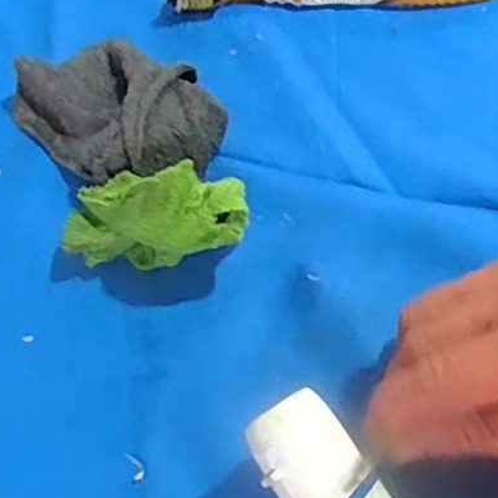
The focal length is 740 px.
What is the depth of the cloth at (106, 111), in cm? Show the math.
Edge pixels: (11, 113), (227, 113)
Physical span ≈ 11.5 cm
Span in the image = 227 − 11 = 216 px
Depth = focal length × physical span ÷ span in the image = 740 × 11.5 ÷ 216 = 39.4 cm
